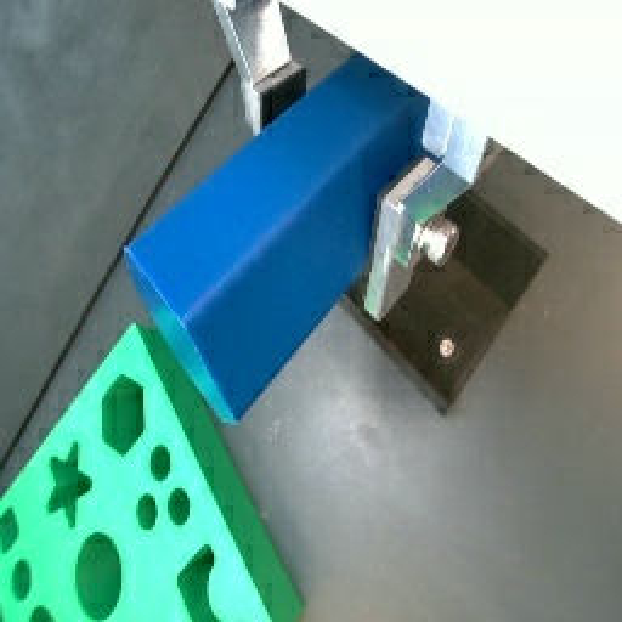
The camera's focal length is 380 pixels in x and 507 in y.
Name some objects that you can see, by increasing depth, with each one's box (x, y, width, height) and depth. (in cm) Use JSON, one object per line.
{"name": "black square plate", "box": [345, 194, 202, 219], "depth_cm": 29.1}
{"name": "green shape sorter board", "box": [0, 326, 301, 296], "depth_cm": 31.4}

